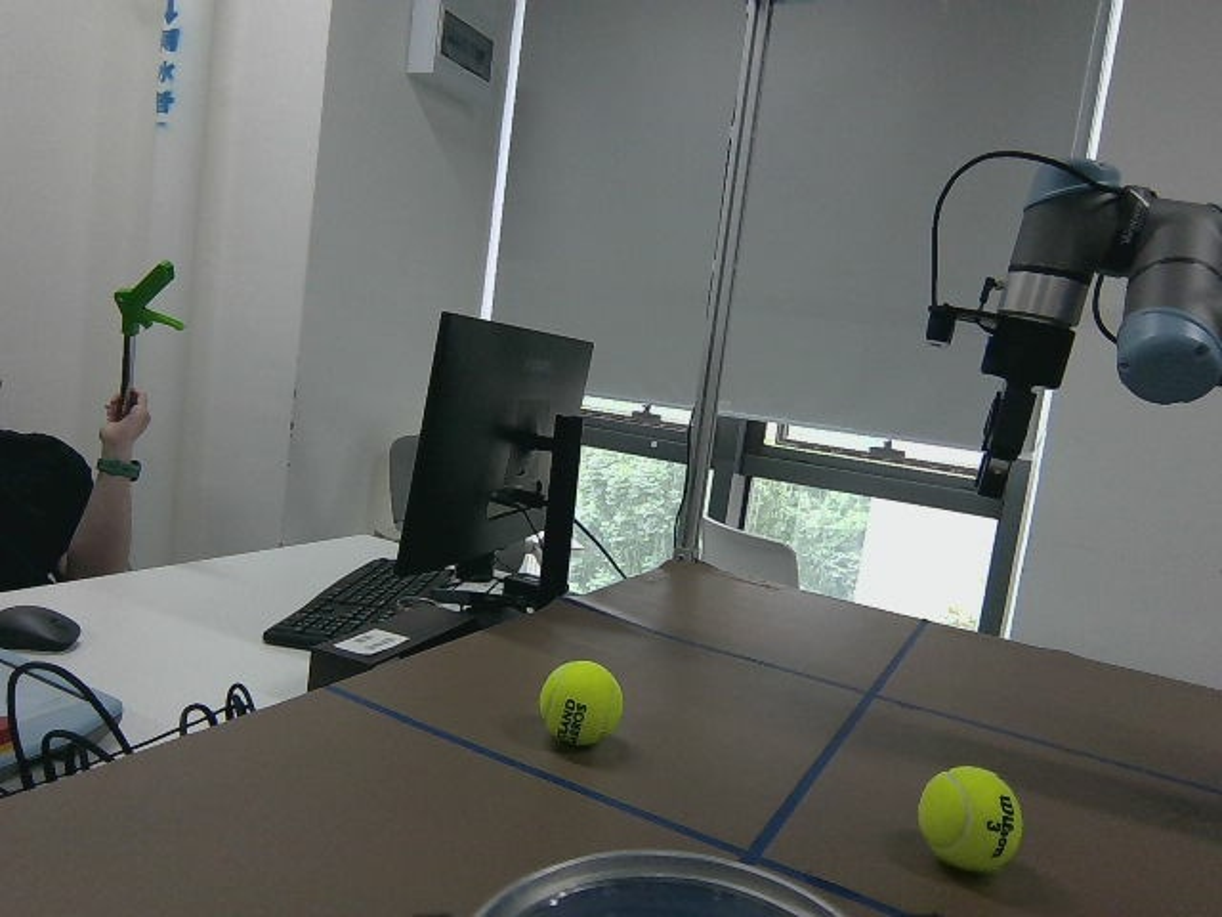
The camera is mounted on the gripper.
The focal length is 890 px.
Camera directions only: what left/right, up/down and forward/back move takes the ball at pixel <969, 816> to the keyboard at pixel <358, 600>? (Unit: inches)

24.1 inches left, 1.4 inches up and 27.7 inches forward

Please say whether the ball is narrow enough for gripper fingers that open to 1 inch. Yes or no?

no

